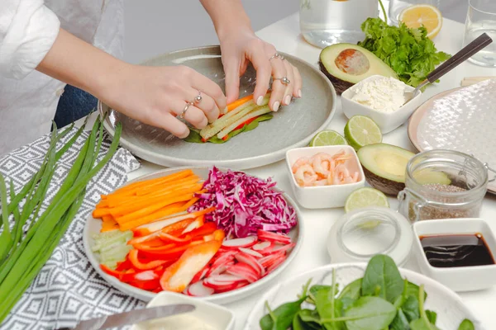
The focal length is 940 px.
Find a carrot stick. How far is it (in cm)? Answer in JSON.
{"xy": [152, 181], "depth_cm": 111.9}
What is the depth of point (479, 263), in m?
0.992
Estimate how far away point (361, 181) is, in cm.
109.5
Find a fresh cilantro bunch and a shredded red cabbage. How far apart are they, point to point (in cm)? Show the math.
Fresh cilantro bunch: pixel (403, 49), depth ≈ 133.8 cm
Shredded red cabbage: pixel (245, 204), depth ≈ 107.6 cm
Gap in the image plane ≈ 30.6 cm
Depth gap = 133.8 − 107.6 = 26.2 cm
Total distance = √(gap in the image plane² + depth gap²) = √(30.6² + 26.2²) = 40.3 cm
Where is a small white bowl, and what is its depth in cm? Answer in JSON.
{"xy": [375, 115], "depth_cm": 121.8}
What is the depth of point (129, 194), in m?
1.099
